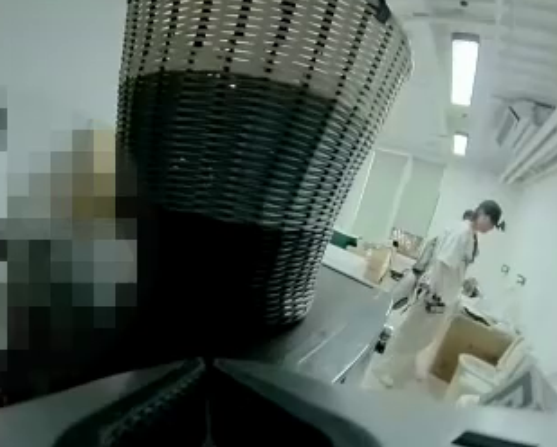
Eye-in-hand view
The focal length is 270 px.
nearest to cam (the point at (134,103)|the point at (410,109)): The point at (134,103)
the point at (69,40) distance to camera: 90.0 cm
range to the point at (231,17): 23.1 cm
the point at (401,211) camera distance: 529.6 cm
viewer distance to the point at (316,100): 27.6 cm
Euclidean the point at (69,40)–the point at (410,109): 389.4 cm
